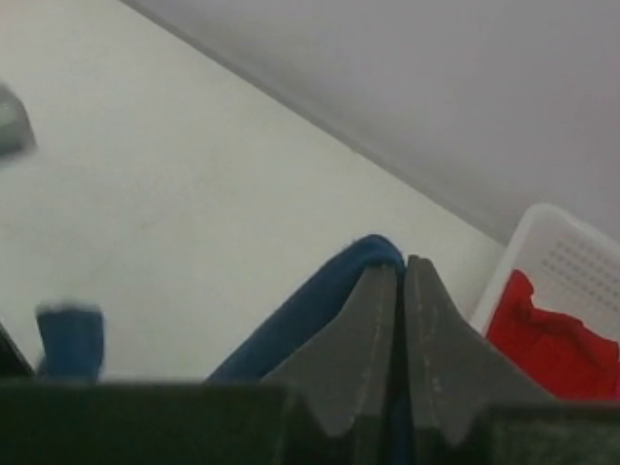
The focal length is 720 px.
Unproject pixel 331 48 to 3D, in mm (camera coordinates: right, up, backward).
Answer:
(27, 223, -865)

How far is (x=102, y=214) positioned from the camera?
29.06 inches

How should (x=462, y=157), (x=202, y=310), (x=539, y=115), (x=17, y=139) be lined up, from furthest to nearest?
(x=462, y=157), (x=539, y=115), (x=202, y=310), (x=17, y=139)

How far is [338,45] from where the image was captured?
856 mm

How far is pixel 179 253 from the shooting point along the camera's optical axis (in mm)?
734

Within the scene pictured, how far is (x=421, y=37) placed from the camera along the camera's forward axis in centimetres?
79.4

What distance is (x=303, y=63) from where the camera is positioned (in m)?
0.901

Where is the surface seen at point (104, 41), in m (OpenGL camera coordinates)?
(-0.249, 0.234, -0.899)

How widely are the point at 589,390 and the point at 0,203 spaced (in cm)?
60.9

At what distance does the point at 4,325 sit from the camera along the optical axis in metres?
0.643

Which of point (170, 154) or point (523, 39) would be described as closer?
point (523, 39)

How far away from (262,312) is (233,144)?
227 mm

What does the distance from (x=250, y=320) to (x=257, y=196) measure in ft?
0.527

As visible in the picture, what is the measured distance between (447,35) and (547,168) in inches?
7.65

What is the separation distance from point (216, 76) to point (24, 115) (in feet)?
1.938

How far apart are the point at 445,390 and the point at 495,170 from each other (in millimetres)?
809

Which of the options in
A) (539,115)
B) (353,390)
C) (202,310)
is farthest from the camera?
(539,115)

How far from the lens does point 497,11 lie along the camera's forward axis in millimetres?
729

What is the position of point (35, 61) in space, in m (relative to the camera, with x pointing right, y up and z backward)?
(-0.308, 0.195, -0.845)

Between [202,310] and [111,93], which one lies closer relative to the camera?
[202,310]

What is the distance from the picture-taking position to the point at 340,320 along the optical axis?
10.0 centimetres

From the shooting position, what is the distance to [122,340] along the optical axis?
2.166 ft

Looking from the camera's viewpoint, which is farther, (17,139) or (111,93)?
(111,93)
